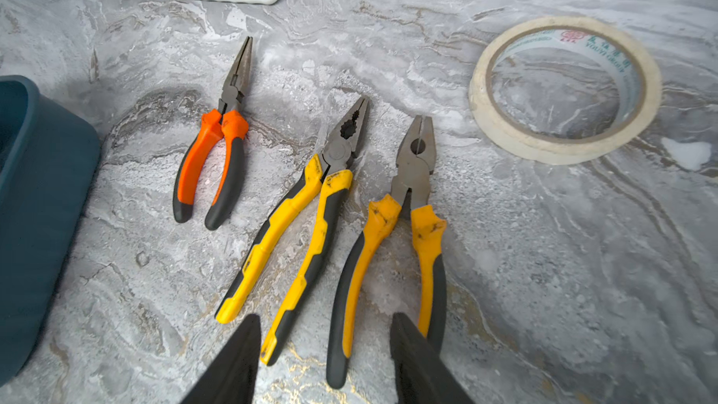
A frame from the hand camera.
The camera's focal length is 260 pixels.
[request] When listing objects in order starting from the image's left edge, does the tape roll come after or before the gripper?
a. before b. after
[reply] b
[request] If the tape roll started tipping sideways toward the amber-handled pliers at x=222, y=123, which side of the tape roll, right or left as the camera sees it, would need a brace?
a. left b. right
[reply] a
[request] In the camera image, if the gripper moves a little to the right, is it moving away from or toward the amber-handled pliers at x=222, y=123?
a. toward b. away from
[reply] b
